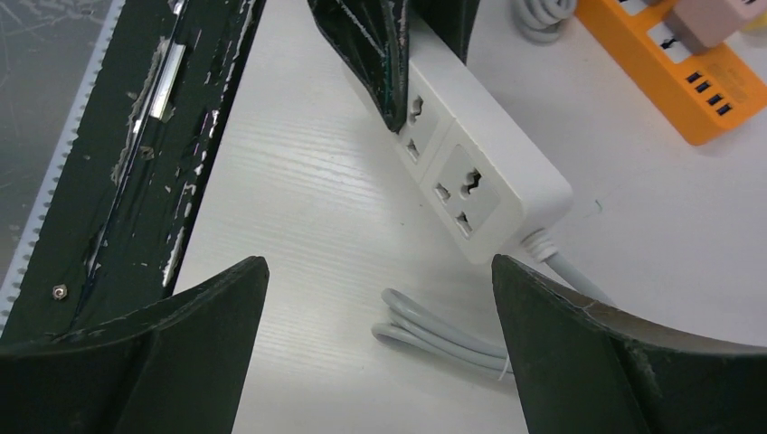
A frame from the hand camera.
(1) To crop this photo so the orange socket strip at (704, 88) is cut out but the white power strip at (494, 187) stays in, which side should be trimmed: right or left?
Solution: Right
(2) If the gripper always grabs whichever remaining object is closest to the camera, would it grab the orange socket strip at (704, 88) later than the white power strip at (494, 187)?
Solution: Yes
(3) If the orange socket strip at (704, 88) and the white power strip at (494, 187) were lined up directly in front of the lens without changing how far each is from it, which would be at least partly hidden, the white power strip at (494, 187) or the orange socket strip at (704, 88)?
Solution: The orange socket strip
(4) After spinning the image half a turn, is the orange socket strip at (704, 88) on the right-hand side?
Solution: No
